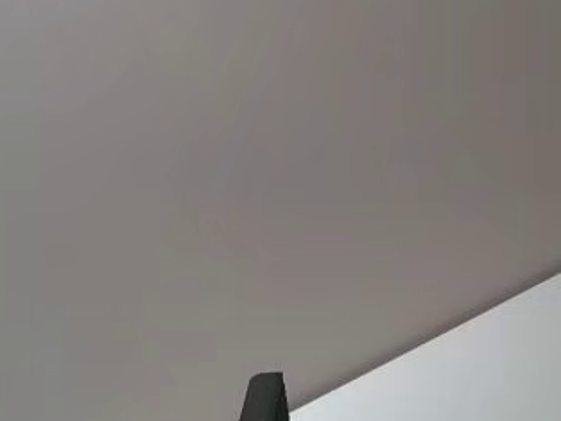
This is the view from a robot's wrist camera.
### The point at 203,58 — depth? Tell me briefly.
About 516 millimeters.

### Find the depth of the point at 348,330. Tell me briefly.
About 599 millimeters.

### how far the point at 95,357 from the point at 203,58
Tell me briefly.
Around 232 millimeters.

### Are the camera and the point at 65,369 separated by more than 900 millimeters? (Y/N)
N.

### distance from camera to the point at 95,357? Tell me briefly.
The point at 95,357 sits about 550 millimeters away.

